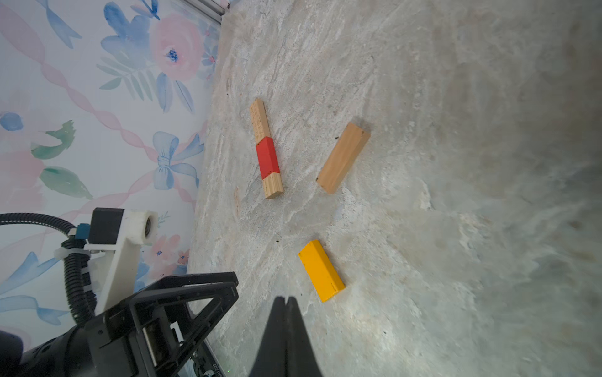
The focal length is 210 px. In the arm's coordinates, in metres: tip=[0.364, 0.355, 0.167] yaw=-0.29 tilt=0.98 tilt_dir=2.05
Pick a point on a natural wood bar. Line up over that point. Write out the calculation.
Natural wood bar: pixel (343, 157)
Going straight down, the gripper lands at: (406, 267)
Offset right in the picture ≈ -0.051 m
Offset up in the picture ≈ 0.108 m
Picture right, in the arm's axes = (cos(yaw), sin(yaw)) = (cos(-0.29), sin(-0.29)) = (0.958, -0.286)
Picture up, in the arm's axes = (-sin(yaw), cos(yaw)) = (0.286, 0.958)
Move = offset right × picture right + offset up × picture up = -0.051 × (0.958, -0.286) + 0.108 × (0.286, 0.958) = (-0.018, 0.118) m
Goal = tip + move = (0.364, 0.355) + (-0.018, 0.118) = (0.346, 0.473) m
Distance to move = √((-0.018)² + 0.118²) = 0.119 m
Lined up before the move (within 0.02 m)? 0.119 ≥ 0.02, so no
